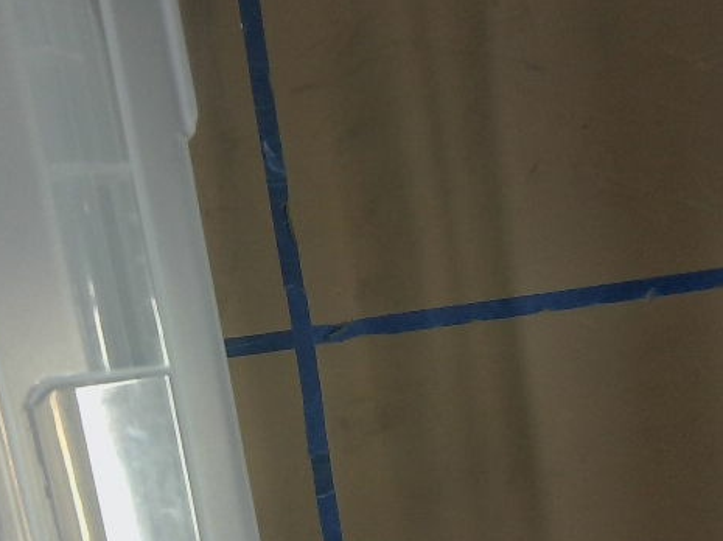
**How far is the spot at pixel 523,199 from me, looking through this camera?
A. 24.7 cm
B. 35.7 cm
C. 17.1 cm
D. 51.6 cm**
B

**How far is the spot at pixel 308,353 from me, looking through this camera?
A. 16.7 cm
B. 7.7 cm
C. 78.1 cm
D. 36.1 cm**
D

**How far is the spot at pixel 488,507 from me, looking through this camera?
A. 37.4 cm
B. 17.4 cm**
A

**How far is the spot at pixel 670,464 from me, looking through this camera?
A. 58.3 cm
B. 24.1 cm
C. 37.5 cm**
C

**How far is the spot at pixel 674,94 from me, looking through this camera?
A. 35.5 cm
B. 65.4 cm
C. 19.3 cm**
A

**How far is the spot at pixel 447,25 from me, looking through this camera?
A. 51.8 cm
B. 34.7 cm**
B

